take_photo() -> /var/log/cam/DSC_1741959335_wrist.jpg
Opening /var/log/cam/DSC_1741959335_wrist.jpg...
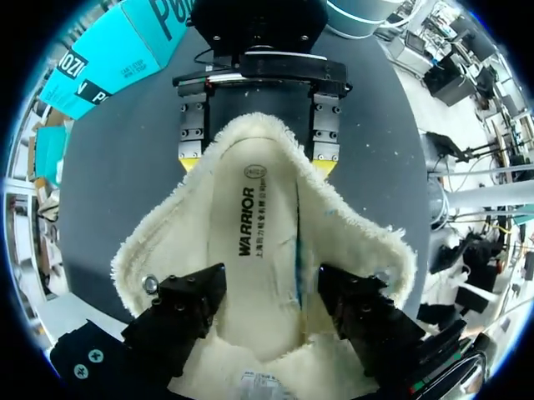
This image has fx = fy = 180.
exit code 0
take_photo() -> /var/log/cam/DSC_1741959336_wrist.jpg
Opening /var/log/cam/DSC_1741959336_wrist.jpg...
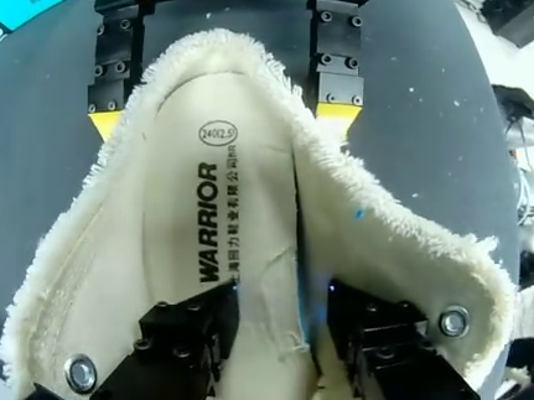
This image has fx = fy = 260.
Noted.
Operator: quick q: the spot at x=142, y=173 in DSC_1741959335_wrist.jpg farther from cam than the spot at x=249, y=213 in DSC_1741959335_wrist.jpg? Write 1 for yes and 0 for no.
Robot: 1
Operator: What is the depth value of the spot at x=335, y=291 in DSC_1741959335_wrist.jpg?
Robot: 7.5 centimetres
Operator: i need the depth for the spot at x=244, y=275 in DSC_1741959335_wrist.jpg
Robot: 10.4 centimetres
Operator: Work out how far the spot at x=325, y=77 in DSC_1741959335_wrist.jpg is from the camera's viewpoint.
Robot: 9.6 centimetres
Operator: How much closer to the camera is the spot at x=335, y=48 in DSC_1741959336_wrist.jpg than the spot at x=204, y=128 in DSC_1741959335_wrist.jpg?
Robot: 2.4 centimetres
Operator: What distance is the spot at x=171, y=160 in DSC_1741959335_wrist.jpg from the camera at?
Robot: 15.8 centimetres
